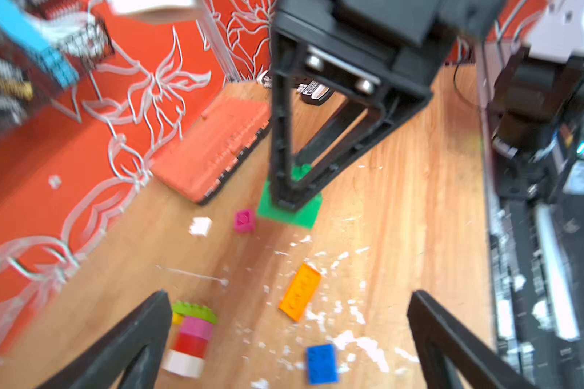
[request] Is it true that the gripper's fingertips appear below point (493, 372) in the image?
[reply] Nope.
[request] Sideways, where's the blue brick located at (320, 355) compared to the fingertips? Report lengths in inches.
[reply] 1.5 in right.
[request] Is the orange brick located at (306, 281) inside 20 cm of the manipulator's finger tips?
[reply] nope
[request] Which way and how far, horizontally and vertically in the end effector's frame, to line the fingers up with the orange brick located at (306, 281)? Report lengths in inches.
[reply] 1.1 in right and 8.2 in down.
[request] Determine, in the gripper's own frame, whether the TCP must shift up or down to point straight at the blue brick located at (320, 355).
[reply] Down.
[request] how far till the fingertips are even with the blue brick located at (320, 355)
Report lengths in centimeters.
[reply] Roughly 9.8 cm.
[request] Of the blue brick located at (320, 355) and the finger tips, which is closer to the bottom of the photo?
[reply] The blue brick located at (320, 355).
